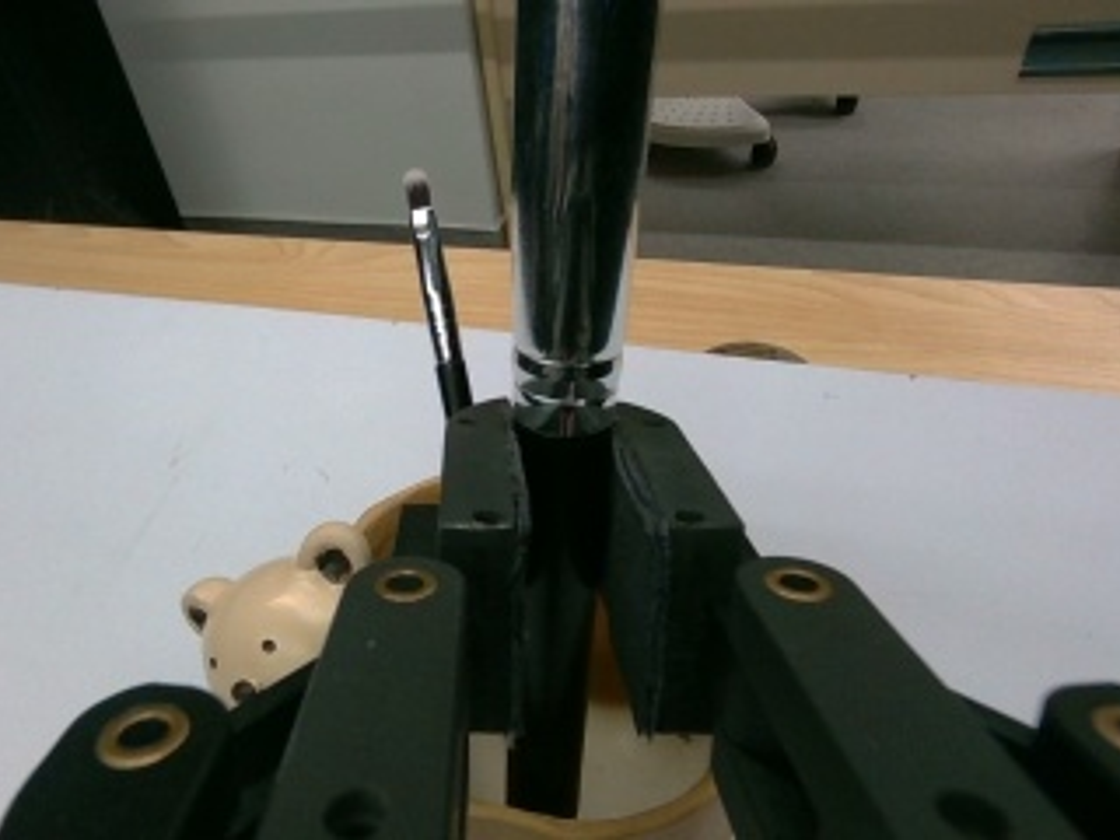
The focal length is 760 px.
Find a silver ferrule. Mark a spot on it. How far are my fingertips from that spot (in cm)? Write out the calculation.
Where the fingertips would meet: pixel (548, 463), depth ≈ 11.2 cm
Silver ferrule: pixel (586, 43), depth ≈ 6.8 cm
Ahead = object depth - fingertip depth = 6.8 - 11.2 = -4.4 cm
Right of the fingertips ≈ 0.0 cm
Down from the fingertips ≈ -4.0 cm
Straight-line distance = √(ahead² + right² + down²) = √((-4.4)² + 0.0² + (-4.0)²) = 5.9 cm
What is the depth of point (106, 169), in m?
1.40
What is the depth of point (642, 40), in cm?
6.7
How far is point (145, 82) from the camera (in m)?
1.50
